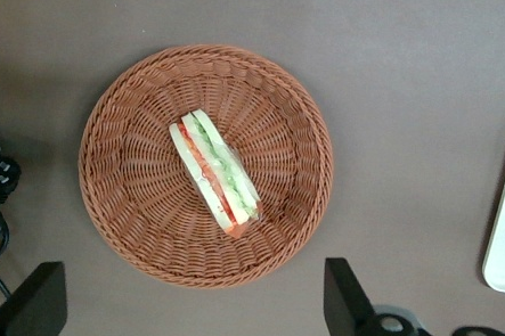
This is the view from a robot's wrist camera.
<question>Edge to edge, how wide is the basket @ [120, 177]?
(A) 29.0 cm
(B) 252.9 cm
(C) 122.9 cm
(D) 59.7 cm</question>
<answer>(A)</answer>
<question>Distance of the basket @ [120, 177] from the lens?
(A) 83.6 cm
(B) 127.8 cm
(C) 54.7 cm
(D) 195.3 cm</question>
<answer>(C)</answer>
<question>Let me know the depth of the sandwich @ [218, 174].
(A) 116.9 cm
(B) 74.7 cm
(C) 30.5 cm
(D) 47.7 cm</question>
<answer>(D)</answer>
